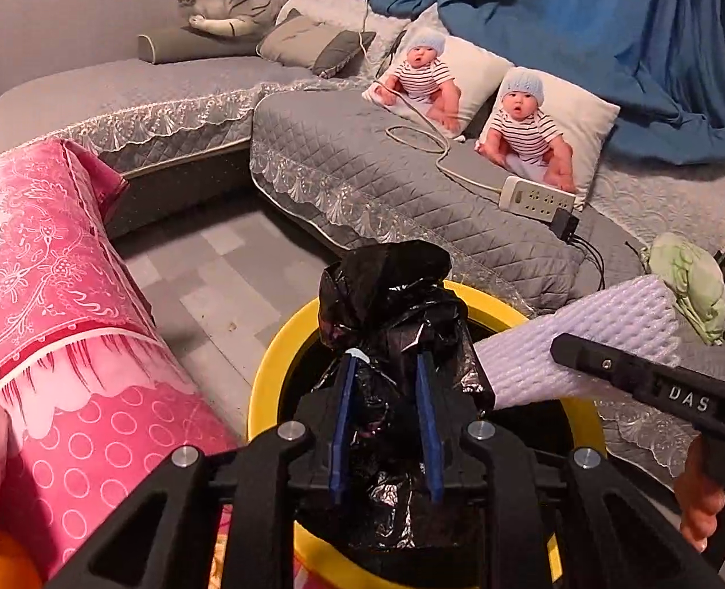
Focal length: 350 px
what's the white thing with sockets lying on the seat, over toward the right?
it's a power strip with a cable and a black plug in it.
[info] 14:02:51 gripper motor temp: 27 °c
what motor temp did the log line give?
27 °c
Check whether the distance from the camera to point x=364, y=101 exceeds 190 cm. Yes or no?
No
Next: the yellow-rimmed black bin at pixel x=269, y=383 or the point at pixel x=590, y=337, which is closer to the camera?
Measured from the camera, the closer of the yellow-rimmed black bin at pixel x=269, y=383 and the point at pixel x=590, y=337 is the point at pixel x=590, y=337.
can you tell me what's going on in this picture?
a gripper is holding a crumpled black plastic bag over a yellow-rimmed bin, with a grey quilted sofa and baby-print pillows behind it.
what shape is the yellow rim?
round, like a ring
